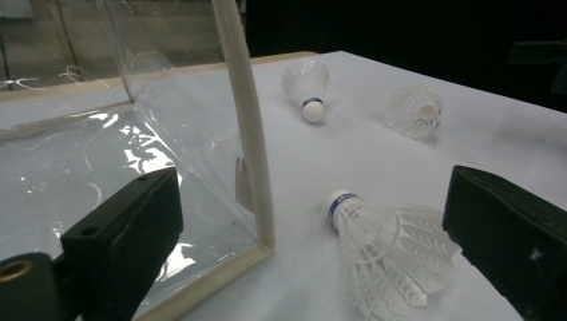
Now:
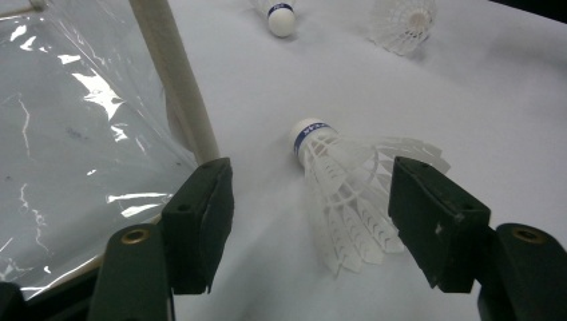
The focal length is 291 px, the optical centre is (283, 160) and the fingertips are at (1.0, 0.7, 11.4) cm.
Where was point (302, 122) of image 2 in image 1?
[335, 192]
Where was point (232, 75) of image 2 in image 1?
[274, 153]
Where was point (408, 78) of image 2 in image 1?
[423, 158]
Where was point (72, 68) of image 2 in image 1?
[150, 145]
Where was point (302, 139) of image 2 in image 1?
[336, 206]
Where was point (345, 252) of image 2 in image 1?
[375, 302]
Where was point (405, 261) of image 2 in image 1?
[429, 314]
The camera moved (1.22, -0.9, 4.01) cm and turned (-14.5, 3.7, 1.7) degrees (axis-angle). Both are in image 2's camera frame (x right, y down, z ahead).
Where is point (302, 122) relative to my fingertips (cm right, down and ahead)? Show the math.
In image 1: (335, 192)
Lens distortion: small
Without the rotation = (335, 192) rotated by (14.5, -3.7, -1.7) degrees = (316, 117)
Parallax in x = 316 − 302 = 14 px
Pixels from centre = 316 − 283 = 33 px
Depth = (focal length × move right − pixels from centre × move ahead) / parallax = (291 × 1.22 − 33 × 4.01) / 14 = (355.02 − 132.33) / 14 = 222.69 / 14 = 15.9 cm
Right of the camera = (x − centre x) × depth / focal length = (302 − 283) × 15.9 / 291 = 1.0 cm
Down from the camera = (y − centre y) × depth / focal length = (122 − 160) × 15.9 / 291 = -2.1 cm
Offset = (right, down, depth) − fingertips = (1.0, -2.1, 15.9) − (1.0, 0.7, 11.4) = (0.0, -2.8, 4.5) cm
Is that point where the fingertips would close? no
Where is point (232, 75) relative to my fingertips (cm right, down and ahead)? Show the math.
In image 1: (274, 153)
Lens distortion: small
Without the rotation = (274, 153) rotated by (14.5, -3.7, -1.7) degrees = (253, 78)
Parallax in x = 253 − 232 = 21 px
Pixels from centre = 253 − 283 = -30 px
Depth = (focal length × move right − pixels from centre × move ahead) / parallax = (291 × 1.22 − (-30) × 4.01) / 21 = (355.02 − (-120.3)) / 21 = 475.32 / 21 = 22.6 cm
Right of the camera = (x − centre x) × depth / focal length = (232 − 283) × 22.6 / 291 = -4.0 cm
Down from the camera = (y − centre y) × depth / focal length = (75 − 160) × 22.6 / 291 = -6.6 cm
Offset = (right, down, depth) − fingertips = (-4.0, -6.6, 22.6) − (1.0, 0.7, 11.4) = (-5.0, -7.3, 11.2) cm
Is that point where the fingertips would close? no
